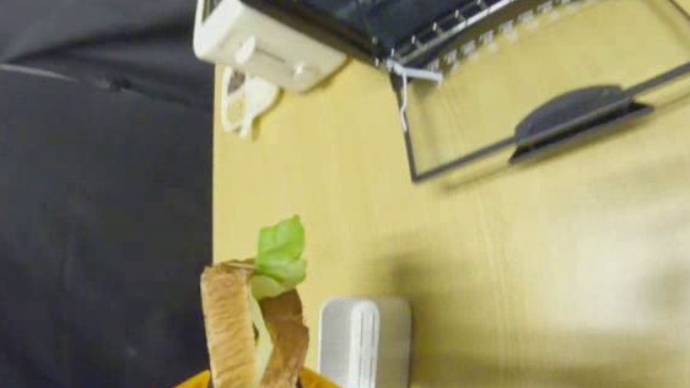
<question>Estimate, in the real 3D scene, the distance from the point at (183,241) to the point at (559,59). (in cm)</question>
<answer>88.7 cm</answer>
<question>Estimate, in the real 3D scene, the distance from the point at (19,27) to the point at (362,125). (in cm)</question>
<answer>81.6 cm</answer>
<question>Estimate, in the real 3D scene, the distance from the point at (109,303) to the point at (337,44). (in cm)</question>
<answer>82.8 cm</answer>
<question>Please report how much more distance separates the camera from the point at (19,27) than from the point at (337,44). (in cm)</question>
<answer>28.7 cm</answer>
